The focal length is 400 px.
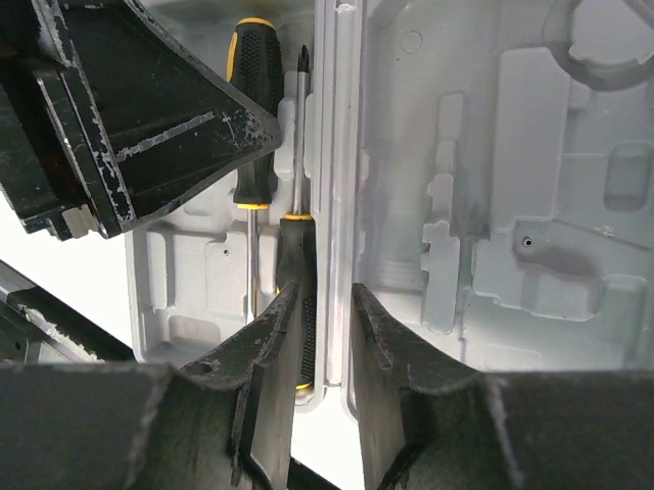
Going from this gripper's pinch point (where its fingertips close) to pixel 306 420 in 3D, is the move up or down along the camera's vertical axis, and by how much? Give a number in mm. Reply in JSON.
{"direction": "down", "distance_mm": 82}

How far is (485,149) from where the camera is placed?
16.1cm

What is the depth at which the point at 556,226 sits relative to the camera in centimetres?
15.2

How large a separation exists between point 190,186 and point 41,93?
0.054 meters

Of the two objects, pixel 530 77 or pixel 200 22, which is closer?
pixel 530 77

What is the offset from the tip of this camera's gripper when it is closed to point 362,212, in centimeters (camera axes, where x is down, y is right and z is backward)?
(-3.1, 1.6, -2.3)

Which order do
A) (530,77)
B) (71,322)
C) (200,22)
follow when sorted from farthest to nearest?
(71,322) > (200,22) > (530,77)

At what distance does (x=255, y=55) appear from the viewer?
0.174 m

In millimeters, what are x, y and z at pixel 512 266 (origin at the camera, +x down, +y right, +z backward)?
(9, 72, -157)

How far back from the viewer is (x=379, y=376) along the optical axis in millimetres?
72

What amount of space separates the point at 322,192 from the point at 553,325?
10.9cm

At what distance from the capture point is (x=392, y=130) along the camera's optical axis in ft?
0.579

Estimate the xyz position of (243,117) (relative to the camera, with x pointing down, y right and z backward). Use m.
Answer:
(-0.050, -0.034, -0.158)

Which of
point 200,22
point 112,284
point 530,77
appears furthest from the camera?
point 112,284

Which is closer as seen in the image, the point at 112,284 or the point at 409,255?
the point at 409,255

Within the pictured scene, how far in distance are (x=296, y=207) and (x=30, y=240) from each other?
0.228m

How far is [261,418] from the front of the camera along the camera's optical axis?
0.054 m

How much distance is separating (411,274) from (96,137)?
5.19 inches

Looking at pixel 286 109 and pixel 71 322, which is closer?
pixel 286 109

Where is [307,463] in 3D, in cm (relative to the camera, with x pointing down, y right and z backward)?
(12.6, -1.3, -22.8)

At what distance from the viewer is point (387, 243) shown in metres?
0.184

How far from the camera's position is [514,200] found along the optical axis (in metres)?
0.153

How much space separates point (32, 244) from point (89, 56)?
238mm

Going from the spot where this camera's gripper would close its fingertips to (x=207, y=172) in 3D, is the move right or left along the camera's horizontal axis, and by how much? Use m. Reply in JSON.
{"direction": "left", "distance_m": 0.045}

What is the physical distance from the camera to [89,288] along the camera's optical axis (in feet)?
0.892

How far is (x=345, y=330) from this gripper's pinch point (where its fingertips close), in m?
0.037

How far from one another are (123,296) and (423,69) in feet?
0.743
